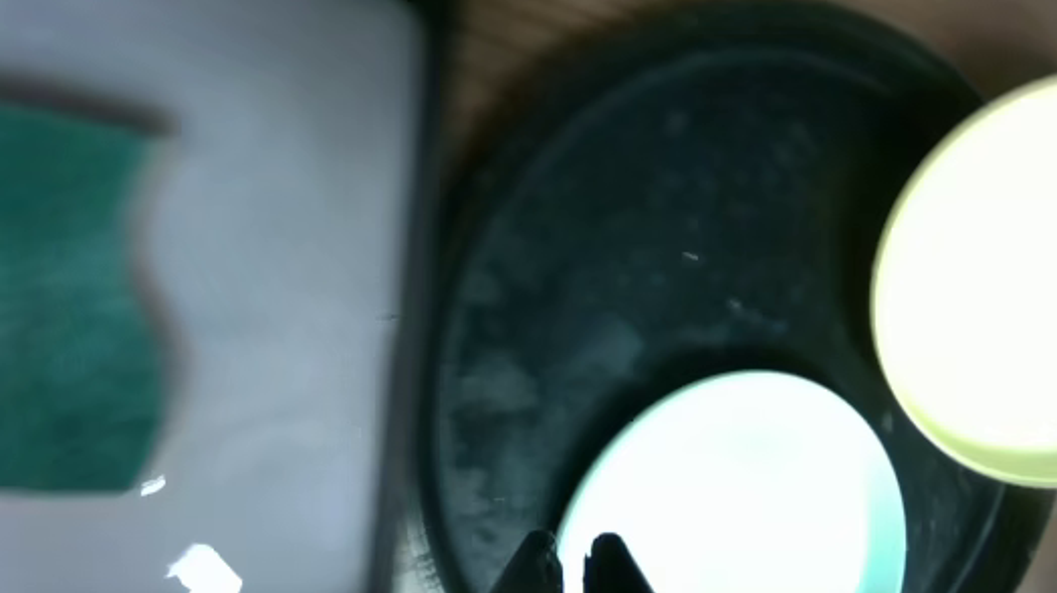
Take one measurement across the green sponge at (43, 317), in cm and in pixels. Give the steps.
True size ≈ 11.1 cm
Edge pixels: (43, 109), (43, 491)
Apparent size = 491 - 109 = 382 px
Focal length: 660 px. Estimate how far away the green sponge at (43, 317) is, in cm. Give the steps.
Distance from the camera = focal length * true size / apparent size = 660 * 11.1 / 382 = 19.2 cm
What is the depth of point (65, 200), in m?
0.191
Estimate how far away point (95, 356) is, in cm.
19.8
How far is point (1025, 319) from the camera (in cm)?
33.7
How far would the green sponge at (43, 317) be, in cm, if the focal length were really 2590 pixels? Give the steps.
Distance from the camera = focal length * true size / apparent size = 2590 * 11.1 / 382 = 75.3 cm
